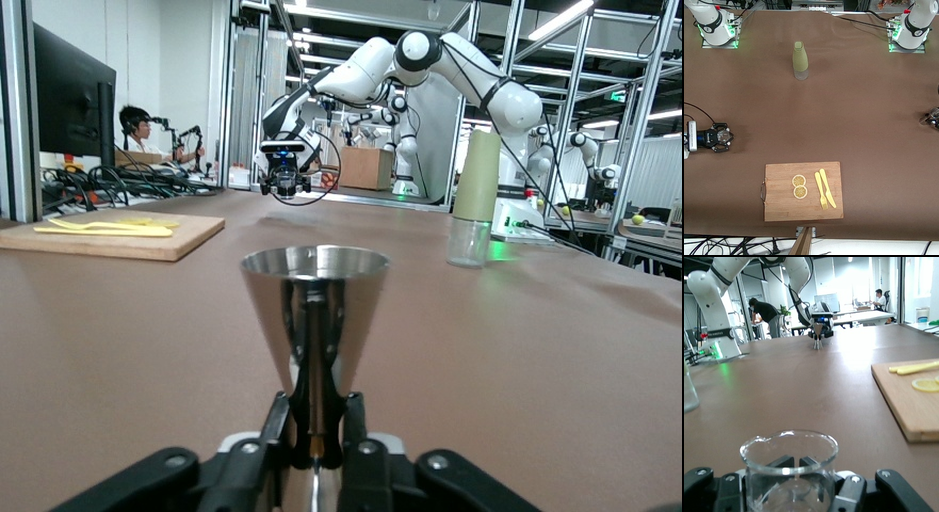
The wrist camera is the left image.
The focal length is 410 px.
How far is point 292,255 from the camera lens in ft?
0.54

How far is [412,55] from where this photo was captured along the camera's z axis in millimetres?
1019

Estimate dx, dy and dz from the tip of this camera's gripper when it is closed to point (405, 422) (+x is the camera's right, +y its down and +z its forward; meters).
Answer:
(0.047, 0.035, 0.083)

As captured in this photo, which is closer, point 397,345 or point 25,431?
point 25,431

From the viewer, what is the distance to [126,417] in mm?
224

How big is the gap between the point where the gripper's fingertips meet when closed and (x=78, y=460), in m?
0.12

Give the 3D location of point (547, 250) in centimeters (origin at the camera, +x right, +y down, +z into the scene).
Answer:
(51.8, -2.7, 105.2)

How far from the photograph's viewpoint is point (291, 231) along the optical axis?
2.940 ft

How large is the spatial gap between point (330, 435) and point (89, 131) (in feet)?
5.01

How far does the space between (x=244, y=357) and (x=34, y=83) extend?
617 mm

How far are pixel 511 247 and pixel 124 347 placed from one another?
0.93 metres

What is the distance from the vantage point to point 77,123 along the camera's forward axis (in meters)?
1.26

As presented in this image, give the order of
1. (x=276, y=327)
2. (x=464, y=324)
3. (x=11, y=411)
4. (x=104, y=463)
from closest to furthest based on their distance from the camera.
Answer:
(x=276, y=327) < (x=104, y=463) < (x=11, y=411) < (x=464, y=324)

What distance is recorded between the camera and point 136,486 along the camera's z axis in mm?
99

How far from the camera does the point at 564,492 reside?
0.666 feet

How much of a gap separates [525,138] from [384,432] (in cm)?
109.4

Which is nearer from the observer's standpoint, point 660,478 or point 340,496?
point 340,496

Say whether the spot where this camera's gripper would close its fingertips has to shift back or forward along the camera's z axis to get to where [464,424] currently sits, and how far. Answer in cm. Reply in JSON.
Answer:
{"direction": "forward", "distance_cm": 8.7}

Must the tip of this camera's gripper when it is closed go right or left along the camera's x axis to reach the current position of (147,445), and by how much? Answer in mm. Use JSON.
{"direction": "left", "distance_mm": 88}

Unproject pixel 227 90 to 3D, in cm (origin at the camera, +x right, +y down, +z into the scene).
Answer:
(-51.8, -75.2, 181.4)

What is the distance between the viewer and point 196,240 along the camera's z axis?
0.65 meters

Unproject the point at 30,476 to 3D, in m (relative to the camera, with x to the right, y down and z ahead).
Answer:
(-0.136, 0.093, 0.178)

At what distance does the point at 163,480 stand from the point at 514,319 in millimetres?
437

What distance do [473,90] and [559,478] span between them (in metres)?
1.02

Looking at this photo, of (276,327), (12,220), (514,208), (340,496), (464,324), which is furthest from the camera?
(514,208)

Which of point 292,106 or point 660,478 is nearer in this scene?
point 660,478

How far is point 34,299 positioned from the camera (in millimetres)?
374
